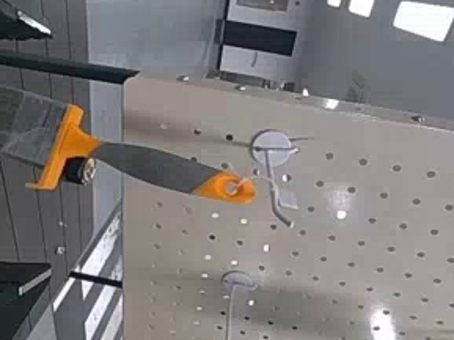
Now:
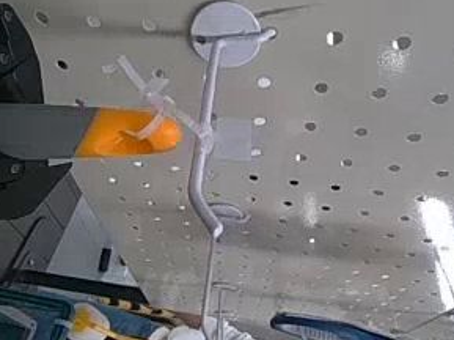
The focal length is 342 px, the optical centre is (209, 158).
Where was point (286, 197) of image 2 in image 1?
[288, 267]
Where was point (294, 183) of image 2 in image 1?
[295, 254]
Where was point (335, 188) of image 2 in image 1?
[323, 259]
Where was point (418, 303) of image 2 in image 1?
out of view
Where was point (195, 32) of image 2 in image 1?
[255, 144]
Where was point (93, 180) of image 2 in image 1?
[140, 243]
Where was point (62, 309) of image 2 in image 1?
out of view
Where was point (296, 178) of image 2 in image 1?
[297, 249]
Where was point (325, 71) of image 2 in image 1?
[323, 174]
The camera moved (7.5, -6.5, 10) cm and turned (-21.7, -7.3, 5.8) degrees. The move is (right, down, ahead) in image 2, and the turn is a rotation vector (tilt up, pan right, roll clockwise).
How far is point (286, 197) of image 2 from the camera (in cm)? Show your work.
Match in image 1: (288, 267)
Lens distortion: small
Corrected for the turn = (288, 267) rotated by (21.7, 7.3, -5.8) degrees = (336, 125)
Shift in y = 125 − 197 = -72 px
Pixels from centre = 125 − 158 = -33 px
Depth = (focal length × move down − pixels from centre × move ahead) / shift = (342 × (-6.5) − (-33) × 10) / (-72) = (-2223 − (-330)) / (-72) = -1893 / (-72) = 26.3 cm
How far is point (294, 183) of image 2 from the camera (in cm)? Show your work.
Match in image 1: (295, 254)
Lens distortion: small
Corrected for the turn = (295, 254) rotated by (21.7, 7.3, -5.8) degrees = (343, 112)
Shift in y = 112 − 183 = -71 px
Pixels from centre = 112 − 158 = -46 px
Depth = (focal length × move down − pixels from centre × move ahead) / shift = (342 × (-6.5) − (-46) × 10) / (-71) = (-2223 − (-460)) / (-71) = -1763 / (-71) = 24.8 cm
